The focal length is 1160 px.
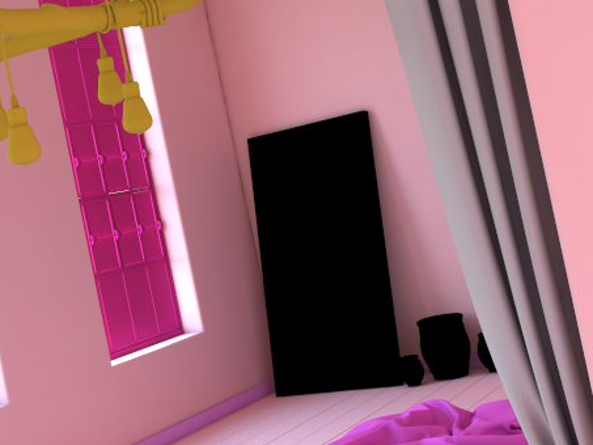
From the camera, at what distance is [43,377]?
7.68m

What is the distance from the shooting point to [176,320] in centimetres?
946

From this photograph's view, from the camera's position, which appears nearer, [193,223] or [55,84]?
[55,84]

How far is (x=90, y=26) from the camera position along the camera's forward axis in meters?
3.76

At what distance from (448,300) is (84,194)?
9.99 feet

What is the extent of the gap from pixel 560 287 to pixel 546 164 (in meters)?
0.41

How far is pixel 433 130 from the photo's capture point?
10.1 ft

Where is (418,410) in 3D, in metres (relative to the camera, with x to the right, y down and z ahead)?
(0.61, 0.95, 6.00)

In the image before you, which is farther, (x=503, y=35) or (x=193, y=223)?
(x=193, y=223)

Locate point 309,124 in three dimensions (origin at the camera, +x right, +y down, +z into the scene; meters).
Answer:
(0.11, -0.82, 9.82)

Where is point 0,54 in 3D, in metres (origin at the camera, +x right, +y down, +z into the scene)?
(-1.08, -0.61, 4.15)

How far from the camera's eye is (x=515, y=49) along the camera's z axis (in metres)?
3.03

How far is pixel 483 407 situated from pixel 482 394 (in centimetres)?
233

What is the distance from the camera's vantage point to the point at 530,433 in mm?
3056

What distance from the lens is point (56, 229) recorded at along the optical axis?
8030 millimetres

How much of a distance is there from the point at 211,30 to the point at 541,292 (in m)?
7.68

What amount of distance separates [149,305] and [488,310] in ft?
20.9

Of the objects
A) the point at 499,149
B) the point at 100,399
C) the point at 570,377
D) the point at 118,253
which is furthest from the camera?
the point at 118,253

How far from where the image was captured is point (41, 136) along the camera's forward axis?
26.3 feet

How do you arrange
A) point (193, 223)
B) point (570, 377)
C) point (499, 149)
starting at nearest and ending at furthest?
point (570, 377) < point (499, 149) < point (193, 223)

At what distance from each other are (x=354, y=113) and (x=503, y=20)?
21.6 ft

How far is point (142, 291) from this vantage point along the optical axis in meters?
9.13

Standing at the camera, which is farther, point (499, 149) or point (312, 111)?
point (312, 111)
